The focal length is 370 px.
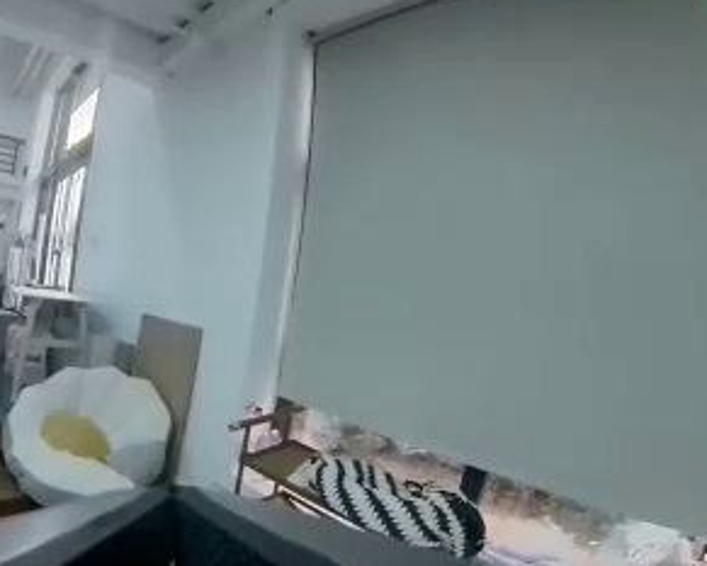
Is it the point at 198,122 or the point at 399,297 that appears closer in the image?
the point at 399,297

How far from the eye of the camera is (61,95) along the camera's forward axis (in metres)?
3.833

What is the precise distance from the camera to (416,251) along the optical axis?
147.9 cm

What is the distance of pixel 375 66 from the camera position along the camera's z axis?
1.637 metres

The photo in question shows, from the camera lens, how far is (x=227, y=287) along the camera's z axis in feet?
5.472

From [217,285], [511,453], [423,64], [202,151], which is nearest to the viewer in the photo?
[511,453]

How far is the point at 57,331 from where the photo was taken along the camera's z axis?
6.130ft

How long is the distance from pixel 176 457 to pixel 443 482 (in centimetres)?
130.2

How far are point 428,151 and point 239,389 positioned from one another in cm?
124.8

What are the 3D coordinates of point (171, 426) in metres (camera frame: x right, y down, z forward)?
(-0.895, 0.763, 1.668)

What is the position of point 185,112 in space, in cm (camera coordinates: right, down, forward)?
(-94.6, -109.1, 203.4)

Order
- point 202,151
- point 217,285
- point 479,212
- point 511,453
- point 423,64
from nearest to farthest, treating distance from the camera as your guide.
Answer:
point 511,453, point 479,212, point 423,64, point 217,285, point 202,151

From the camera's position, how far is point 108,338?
2080 mm

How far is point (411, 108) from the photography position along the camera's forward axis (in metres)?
1.540

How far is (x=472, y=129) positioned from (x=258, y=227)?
0.933 m

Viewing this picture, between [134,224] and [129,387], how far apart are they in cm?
117.2

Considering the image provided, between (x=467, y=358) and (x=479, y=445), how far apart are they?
29.3 centimetres

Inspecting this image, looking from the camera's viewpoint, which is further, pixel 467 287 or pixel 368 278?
pixel 368 278

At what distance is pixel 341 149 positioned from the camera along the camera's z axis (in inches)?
66.70

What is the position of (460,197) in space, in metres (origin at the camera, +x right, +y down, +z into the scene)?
(0.390, -0.298, 1.416)

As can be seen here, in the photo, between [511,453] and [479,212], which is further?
[479,212]

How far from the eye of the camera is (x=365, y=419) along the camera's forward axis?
1474mm

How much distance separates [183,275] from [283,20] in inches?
56.97
